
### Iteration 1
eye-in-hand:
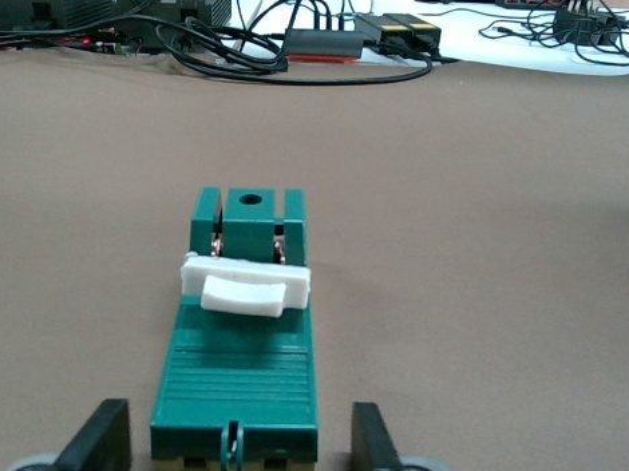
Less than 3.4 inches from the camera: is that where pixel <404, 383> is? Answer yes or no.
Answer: No.
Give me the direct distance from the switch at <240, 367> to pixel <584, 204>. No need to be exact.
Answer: 10 inches.

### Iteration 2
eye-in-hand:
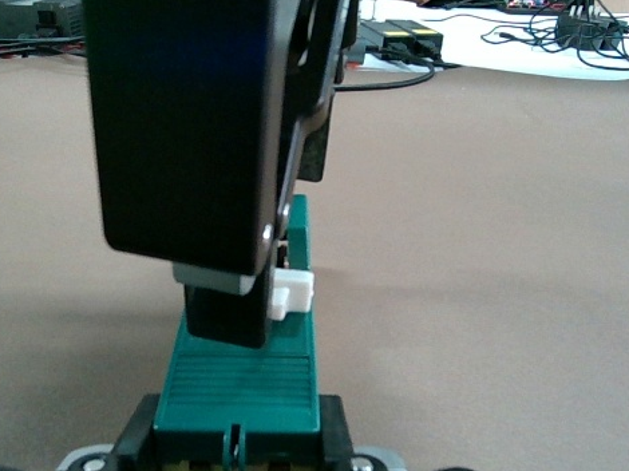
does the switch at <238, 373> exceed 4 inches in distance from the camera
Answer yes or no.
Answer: Yes.
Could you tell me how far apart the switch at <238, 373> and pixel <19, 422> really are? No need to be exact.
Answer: 3 inches.
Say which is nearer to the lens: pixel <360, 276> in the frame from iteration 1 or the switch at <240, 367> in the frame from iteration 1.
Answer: The switch at <240, 367> in the frame from iteration 1.
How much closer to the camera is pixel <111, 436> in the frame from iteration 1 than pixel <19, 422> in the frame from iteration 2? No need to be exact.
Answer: 1 inch.

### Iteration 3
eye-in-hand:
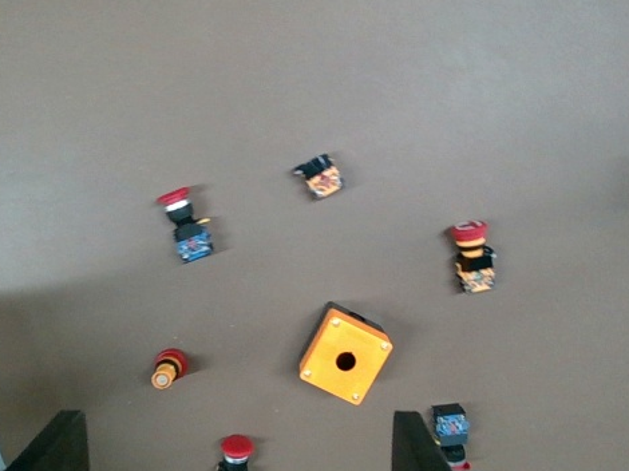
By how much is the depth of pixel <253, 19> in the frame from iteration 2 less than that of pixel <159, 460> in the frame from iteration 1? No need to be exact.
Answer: 2 inches.
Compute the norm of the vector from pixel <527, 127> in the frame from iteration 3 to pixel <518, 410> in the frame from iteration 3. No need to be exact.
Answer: 13 inches.
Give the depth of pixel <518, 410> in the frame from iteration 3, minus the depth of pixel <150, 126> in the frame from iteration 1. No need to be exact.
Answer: 9 inches.
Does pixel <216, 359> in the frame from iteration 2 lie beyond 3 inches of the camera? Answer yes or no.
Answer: Yes.
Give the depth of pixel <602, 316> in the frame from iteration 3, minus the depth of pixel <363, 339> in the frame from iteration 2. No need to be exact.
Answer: 16 inches.
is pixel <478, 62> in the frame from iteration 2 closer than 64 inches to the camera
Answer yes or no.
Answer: Yes.
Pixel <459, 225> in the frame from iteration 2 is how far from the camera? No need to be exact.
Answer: 11 inches.
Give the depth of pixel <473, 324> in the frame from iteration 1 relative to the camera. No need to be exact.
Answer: 8 inches.
